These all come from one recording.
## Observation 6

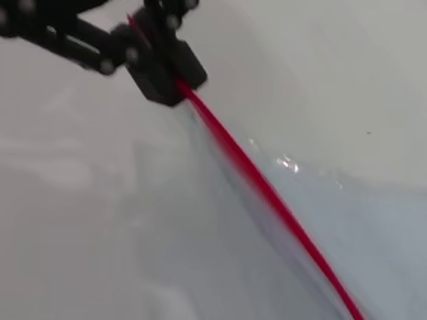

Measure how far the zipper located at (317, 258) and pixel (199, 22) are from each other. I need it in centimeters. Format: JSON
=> {"value_cm": 16.8}
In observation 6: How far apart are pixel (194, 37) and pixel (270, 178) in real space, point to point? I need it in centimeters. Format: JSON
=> {"value_cm": 10.6}
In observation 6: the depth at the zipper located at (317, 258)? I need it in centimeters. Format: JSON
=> {"value_cm": 40.2}
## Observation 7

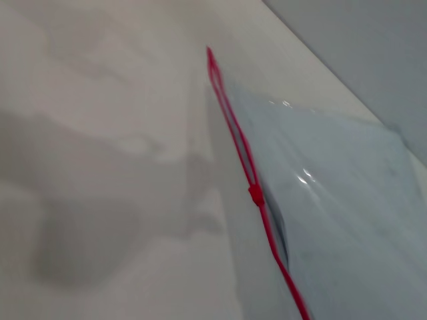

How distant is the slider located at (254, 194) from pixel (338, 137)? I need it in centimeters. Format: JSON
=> {"value_cm": 12.4}
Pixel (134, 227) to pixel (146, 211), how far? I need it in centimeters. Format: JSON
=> {"value_cm": 1.5}
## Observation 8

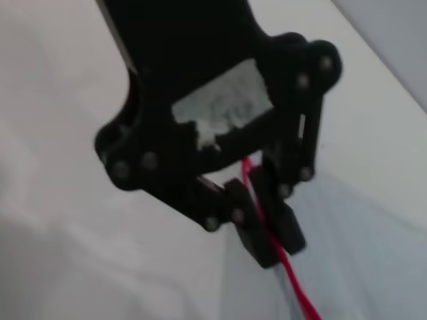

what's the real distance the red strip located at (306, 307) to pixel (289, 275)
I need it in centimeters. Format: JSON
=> {"value_cm": 2.1}
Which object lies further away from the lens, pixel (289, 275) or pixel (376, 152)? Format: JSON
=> {"value": "pixel (376, 152)"}
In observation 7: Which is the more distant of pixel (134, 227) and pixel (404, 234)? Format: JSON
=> {"value": "pixel (404, 234)"}
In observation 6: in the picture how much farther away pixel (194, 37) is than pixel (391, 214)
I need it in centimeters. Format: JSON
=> {"value_cm": 7.0}
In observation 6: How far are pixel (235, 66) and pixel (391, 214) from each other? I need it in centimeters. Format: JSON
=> {"value_cm": 12.0}
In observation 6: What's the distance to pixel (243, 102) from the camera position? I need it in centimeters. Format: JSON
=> {"value_cm": 46.7}
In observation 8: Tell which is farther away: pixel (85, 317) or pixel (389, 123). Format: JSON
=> {"value": "pixel (389, 123)"}
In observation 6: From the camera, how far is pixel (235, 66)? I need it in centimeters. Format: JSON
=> {"value_cm": 48.6}
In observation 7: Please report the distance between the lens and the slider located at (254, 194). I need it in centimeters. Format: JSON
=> {"value_cm": 32.7}
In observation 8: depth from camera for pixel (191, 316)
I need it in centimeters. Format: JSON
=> {"value_cm": 35.4}
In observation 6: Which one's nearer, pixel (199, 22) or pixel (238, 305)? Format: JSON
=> {"value": "pixel (238, 305)"}
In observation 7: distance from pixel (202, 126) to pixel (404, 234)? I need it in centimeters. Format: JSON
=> {"value_cm": 19.5}
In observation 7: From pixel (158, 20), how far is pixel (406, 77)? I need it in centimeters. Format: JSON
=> {"value_cm": 27.0}
